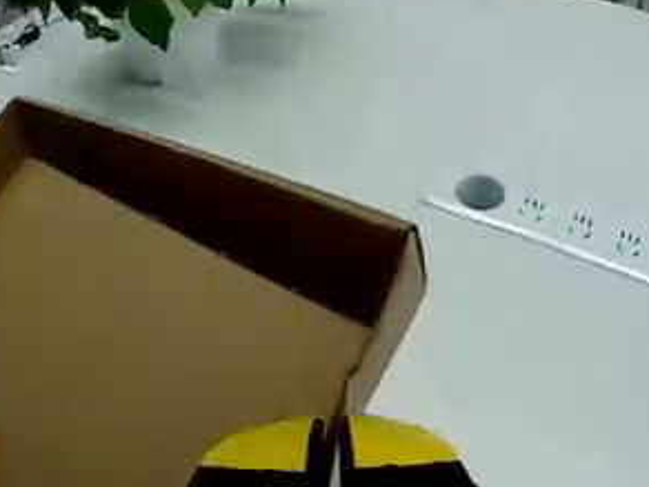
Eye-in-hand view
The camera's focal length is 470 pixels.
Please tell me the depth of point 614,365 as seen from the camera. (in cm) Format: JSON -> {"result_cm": 24.7}
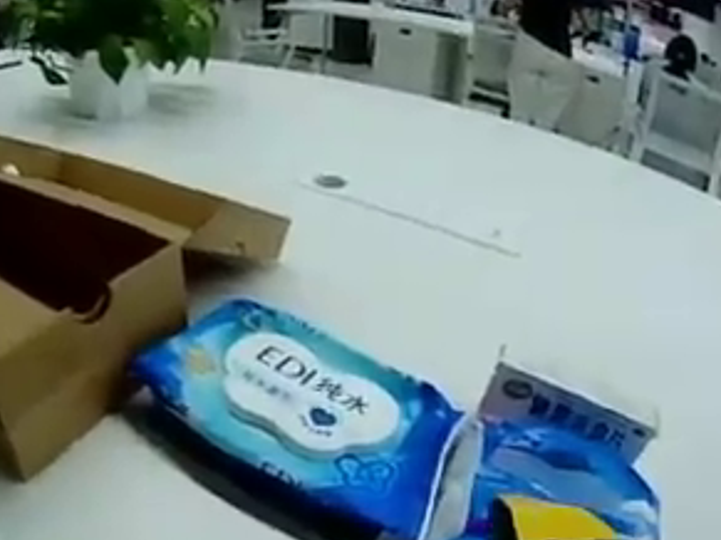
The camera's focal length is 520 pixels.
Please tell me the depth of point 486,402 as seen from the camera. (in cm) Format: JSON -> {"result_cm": 32.0}
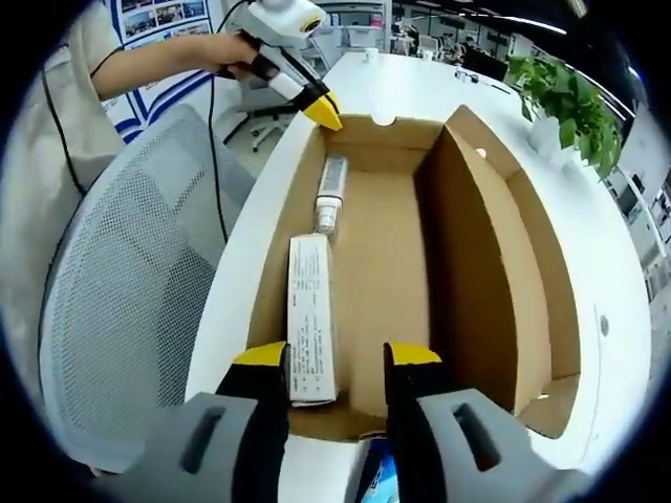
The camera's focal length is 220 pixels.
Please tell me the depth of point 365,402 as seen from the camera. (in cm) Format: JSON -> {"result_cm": 15.0}
